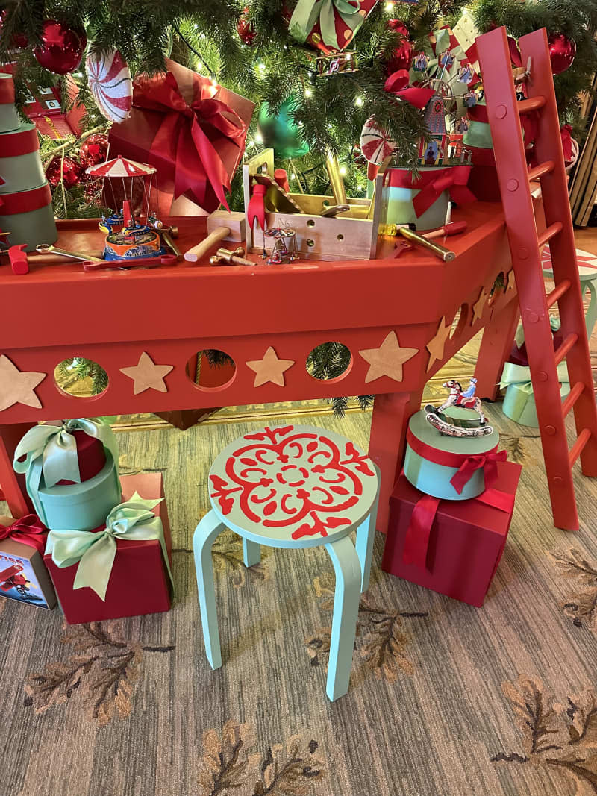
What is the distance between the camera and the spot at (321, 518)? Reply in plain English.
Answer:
The spot at (321, 518) is at a depth of 1.43 m.
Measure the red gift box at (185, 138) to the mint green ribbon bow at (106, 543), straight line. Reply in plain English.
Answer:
The direct distance between the red gift box at (185, 138) and the mint green ribbon bow at (106, 543) works out to 0.95 m.
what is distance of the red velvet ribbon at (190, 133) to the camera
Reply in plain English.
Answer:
Relative to the camera, the red velvet ribbon at (190, 133) sits at a depth of 1.67 m.
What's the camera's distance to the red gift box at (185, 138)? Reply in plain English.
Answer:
The camera's distance to the red gift box at (185, 138) comes out to 1.67 m.
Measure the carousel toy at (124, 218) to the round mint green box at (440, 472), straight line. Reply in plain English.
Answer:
Between the carousel toy at (124, 218) and the round mint green box at (440, 472), the distance is 0.93 m.
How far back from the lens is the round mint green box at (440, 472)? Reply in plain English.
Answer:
The round mint green box at (440, 472) appears at a camera distance of 1.70 m.
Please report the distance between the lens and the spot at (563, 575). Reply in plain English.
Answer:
The picture puts the spot at (563, 575) at a depth of 1.89 m.
